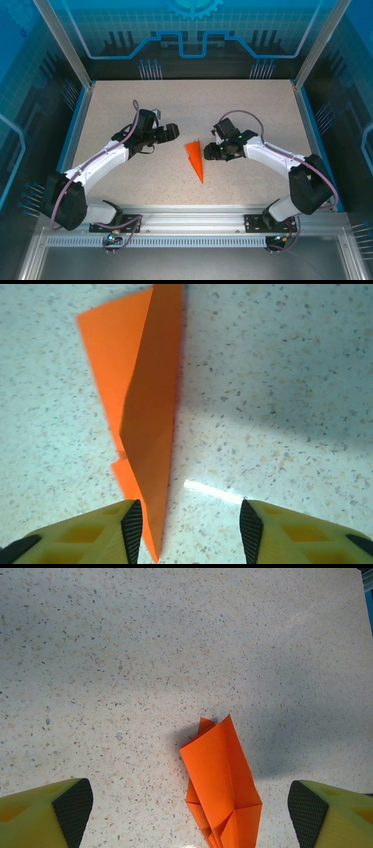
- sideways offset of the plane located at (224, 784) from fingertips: right 4.2 cm
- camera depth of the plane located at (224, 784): 26.9 cm
